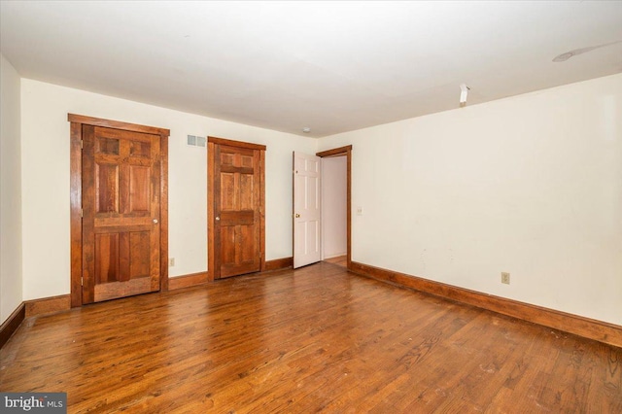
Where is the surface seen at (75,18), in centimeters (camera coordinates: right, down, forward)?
(-159, -127, 183)

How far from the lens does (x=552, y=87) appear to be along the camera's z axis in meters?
2.83

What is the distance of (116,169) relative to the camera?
337 cm

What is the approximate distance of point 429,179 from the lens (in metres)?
3.88

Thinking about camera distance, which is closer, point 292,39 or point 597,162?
point 292,39

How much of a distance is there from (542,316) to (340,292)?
2230 mm

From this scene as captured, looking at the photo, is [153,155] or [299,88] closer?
[299,88]

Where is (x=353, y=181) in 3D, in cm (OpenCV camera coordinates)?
(77, -47, 493)

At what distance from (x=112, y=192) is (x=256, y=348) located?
2621 mm

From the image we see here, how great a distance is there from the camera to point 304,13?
1.73 meters

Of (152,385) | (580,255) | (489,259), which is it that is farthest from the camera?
(489,259)

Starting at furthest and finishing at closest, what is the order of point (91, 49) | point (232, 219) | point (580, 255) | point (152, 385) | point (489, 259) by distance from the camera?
point (232, 219) → point (489, 259) → point (580, 255) → point (91, 49) → point (152, 385)

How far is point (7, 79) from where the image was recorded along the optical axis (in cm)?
247

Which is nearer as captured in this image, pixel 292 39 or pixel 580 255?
pixel 292 39

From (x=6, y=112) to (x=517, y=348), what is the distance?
5069mm

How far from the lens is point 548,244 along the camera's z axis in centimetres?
288

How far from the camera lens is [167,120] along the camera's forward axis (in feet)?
12.4

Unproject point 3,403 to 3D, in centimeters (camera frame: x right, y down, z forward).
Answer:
(-194, 124, 171)

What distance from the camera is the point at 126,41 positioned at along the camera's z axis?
82.0 inches

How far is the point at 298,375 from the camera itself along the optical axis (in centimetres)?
199

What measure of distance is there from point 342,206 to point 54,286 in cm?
488

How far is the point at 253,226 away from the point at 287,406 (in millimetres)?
3189

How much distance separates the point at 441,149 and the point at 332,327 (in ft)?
8.98
